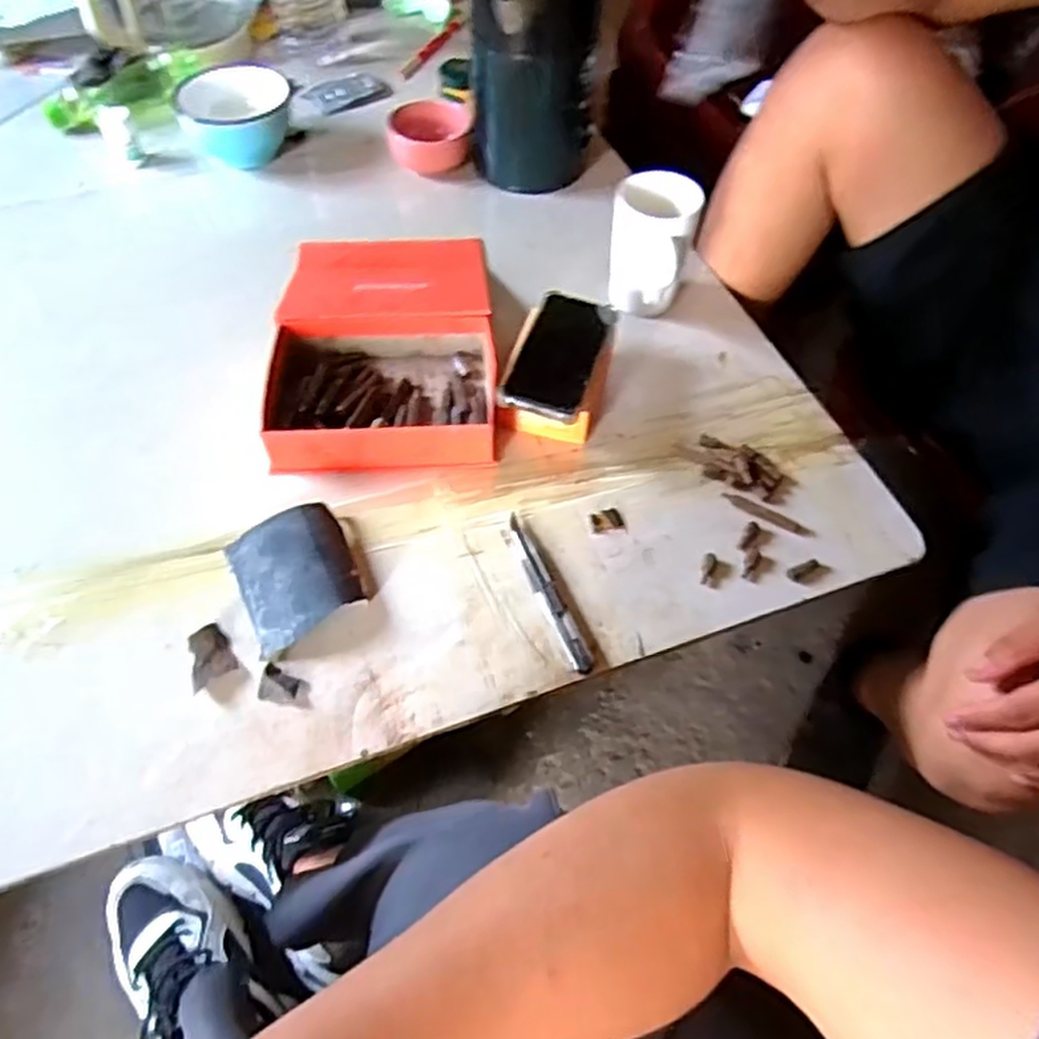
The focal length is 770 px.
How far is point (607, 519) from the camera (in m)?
0.68
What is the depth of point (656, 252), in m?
0.76
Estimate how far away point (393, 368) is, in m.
0.75
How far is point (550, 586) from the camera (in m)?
0.63
